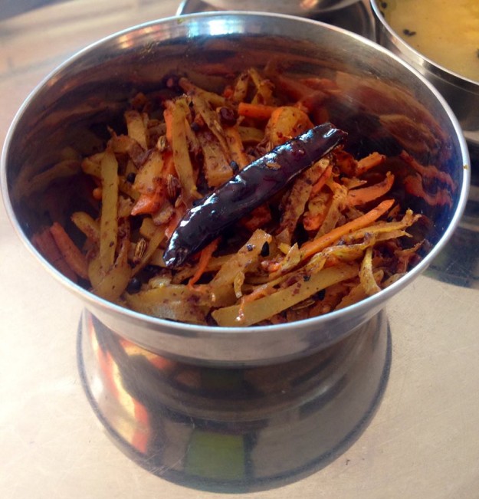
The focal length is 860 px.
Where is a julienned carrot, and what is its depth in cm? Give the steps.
Position in the image: (345, 229)
Endpoints: (301, 254), (394, 201)
Size in the image = √((394 − 301)² + (254 − 201)²) = 107 px
Actual size ≈ 2.3 cm
Distance from the camera = focal length × actual size / size in the image = 860 × 2.3 / 107 = 18.5 cm
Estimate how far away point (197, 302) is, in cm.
17.8
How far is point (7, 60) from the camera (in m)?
0.261
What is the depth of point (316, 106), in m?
0.216
